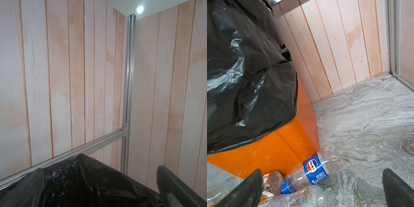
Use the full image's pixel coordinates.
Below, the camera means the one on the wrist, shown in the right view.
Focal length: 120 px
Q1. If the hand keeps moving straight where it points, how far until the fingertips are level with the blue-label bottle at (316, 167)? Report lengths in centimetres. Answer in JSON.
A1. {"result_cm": 12.8}

